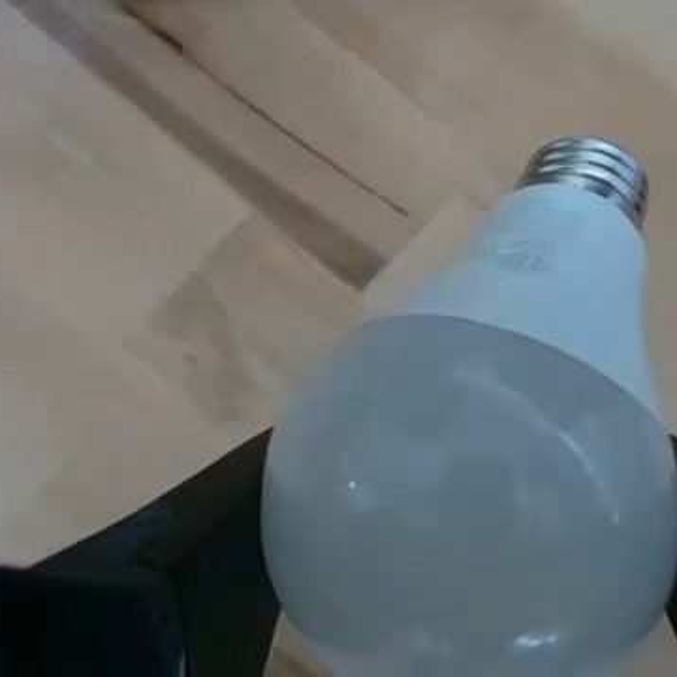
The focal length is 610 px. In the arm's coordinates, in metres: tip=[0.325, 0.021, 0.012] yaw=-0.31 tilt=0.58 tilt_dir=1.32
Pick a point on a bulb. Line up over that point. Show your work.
Bulb: at (472, 508)
Where the gripper would land: (469, 443)
Error right in the picture ~ -0.001 m
Error up in the picture ~ -0.009 m
Picture right, in the arm's axes = (cos(yaw), sin(yaw)) = (cos(-0.31), sin(-0.31)) = (0.952, -0.305)
Picture up, in the arm's axes = (-sin(yaw), cos(yaw)) = (0.305, 0.952)
Move = error right * picture right + error up * picture up = -0.001 * (0.952, -0.305) + (-0.009) * (0.305, 0.952) = (-0.004, -0.008) m
Target = tip + move = (0.325, 0.021) + (-0.004, -0.008) = (0.321, 0.013) m
Distance to move = sqrt((-0.004)**2 + (-0.008)**2) = 0.009 m
Lined up before the move (within 0.02 m)? 0.009 < 0.02, so yes
